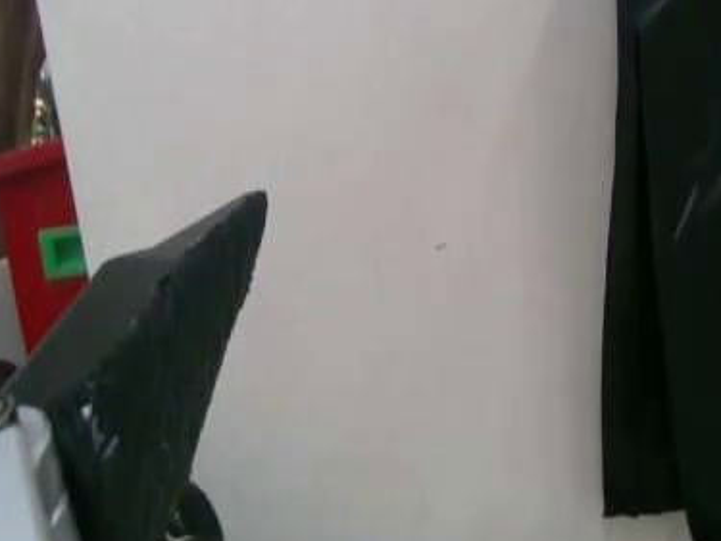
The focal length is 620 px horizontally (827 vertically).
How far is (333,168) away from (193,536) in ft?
0.841

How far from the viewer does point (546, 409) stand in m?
0.485

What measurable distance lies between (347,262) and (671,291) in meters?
0.236

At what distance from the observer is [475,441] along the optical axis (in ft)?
1.636

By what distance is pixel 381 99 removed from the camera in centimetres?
45.7

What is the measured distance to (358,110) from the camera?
46.1 centimetres

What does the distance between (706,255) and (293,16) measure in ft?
1.023

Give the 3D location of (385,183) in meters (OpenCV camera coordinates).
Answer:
(0.020, -0.048, 0.469)

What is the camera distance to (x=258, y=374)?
0.513 meters

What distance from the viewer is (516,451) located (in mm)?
495

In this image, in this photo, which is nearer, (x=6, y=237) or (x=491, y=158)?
(x=491, y=158)

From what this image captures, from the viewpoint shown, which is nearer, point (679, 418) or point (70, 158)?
point (679, 418)

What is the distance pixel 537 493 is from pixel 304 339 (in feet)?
0.685

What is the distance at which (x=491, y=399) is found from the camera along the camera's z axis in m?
0.490

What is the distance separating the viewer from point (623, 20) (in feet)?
1.246

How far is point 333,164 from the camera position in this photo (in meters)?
0.472

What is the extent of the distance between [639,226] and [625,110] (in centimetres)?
6.0

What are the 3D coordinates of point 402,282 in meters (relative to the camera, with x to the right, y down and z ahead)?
(0.034, 0.007, 0.482)

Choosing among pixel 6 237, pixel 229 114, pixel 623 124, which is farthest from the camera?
pixel 6 237

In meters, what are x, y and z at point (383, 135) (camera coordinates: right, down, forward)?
(0.018, -0.074, 0.462)

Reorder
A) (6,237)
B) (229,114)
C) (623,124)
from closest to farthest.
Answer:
(623,124) → (229,114) → (6,237)

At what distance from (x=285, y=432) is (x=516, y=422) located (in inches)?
7.26

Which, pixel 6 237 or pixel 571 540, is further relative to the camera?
pixel 6 237
